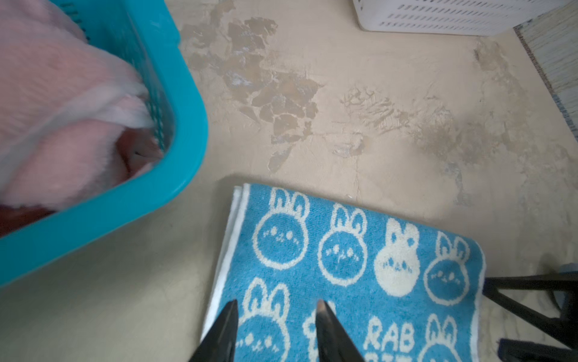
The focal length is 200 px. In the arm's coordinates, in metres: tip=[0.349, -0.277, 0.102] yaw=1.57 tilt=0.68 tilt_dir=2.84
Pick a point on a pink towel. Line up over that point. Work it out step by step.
Pink towel: pixel (73, 93)
Where the gripper would land: (254, 258)
Gap right in the picture: about -0.076 m
Gap up in the picture: about 0.072 m
Picture right, in the arm's axes = (cos(yaw), sin(yaw)) = (cos(1.57), sin(1.57)) = (0.001, 1.000)
Picture up, in the arm's axes = (-sin(yaw), cos(yaw)) = (-1.000, 0.001)
Move = gap right * picture right + gap up * picture up = -0.076 * (0.001, 1.000) + 0.072 * (-1.000, 0.001) = (-0.072, -0.076) m
Goal = tip + move = (0.349, -0.277) + (-0.072, -0.076) = (0.277, -0.353) m
Length of the move = sqrt((-0.072)^2 + (-0.076)^2) = 0.105 m
Lined up before moving (within 0.02 m)? 0.105 >= 0.02, so no
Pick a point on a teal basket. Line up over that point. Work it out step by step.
Teal basket: pixel (131, 28)
Where the gripper would land: (254, 258)
Gap right in the picture: about -0.071 m
Gap up in the picture: about 0.116 m
Picture right, in the arm's axes = (cos(yaw), sin(yaw)) = (cos(1.57), sin(1.57)) = (0.001, 1.000)
Picture up, in the arm's axes = (-sin(yaw), cos(yaw)) = (-1.000, 0.001)
Move = gap right * picture right + gap up * picture up = -0.071 * (0.001, 1.000) + 0.116 * (-1.000, 0.001) = (-0.116, -0.071) m
Goal = tip + move = (0.349, -0.277) + (-0.116, -0.071) = (0.233, -0.348) m
Length of the move = sqrt((-0.116)^2 + (-0.071)^2) = 0.136 m
Lined up before moving (within 0.02 m)? 0.136 >= 0.02, so no
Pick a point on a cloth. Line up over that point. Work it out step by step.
Cloth: pixel (396, 273)
Where the gripper would land: (254, 258)
Gap right in the picture: about 0.144 m
Gap up in the picture: about -0.021 m
Picture right, in the arm's axes = (cos(yaw), sin(yaw)) = (cos(1.57), sin(1.57)) = (0.001, 1.000)
Picture up, in the arm's axes = (-sin(yaw), cos(yaw)) = (-1.000, 0.001)
Move = gap right * picture right + gap up * picture up = 0.144 * (0.001, 1.000) + (-0.021) * (-1.000, 0.001) = (0.021, 0.144) m
Goal = tip + move = (0.349, -0.277) + (0.021, 0.144) = (0.370, -0.133) m
Length of the move = sqrt(0.021^2 + 0.144^2) = 0.146 m
Lined up before moving (within 0.02 m)? 0.146 >= 0.02, so no
